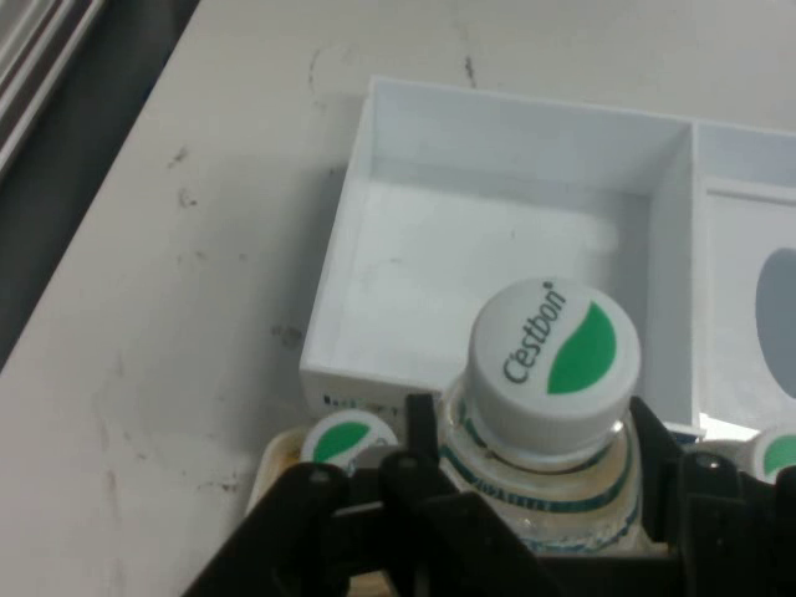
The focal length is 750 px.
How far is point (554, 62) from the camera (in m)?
0.571
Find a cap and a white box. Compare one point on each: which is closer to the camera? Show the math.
Cap: at (554, 361), depth ≈ 14.4 cm
White box: at (476, 192), depth ≈ 51.2 cm
Compare the depths: 14.4 < 51.2
Closer to the camera: cap
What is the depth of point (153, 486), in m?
0.421
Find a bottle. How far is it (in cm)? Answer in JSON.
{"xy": [537, 435], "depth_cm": 14.3}
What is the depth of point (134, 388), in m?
0.446
